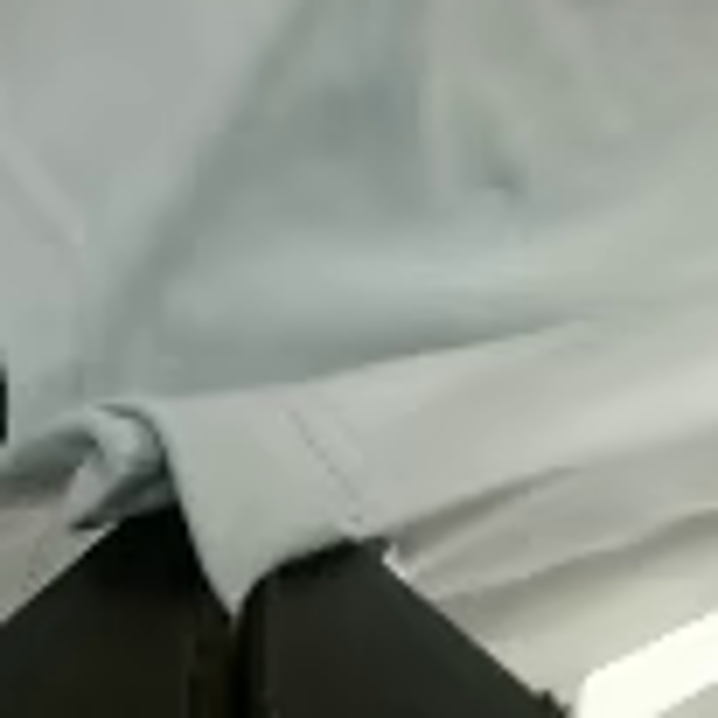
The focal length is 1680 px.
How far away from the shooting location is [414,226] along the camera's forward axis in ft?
1.068

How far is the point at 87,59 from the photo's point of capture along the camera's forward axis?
0.851ft

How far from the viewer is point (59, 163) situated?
0.256 m

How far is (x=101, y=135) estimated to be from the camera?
0.262m
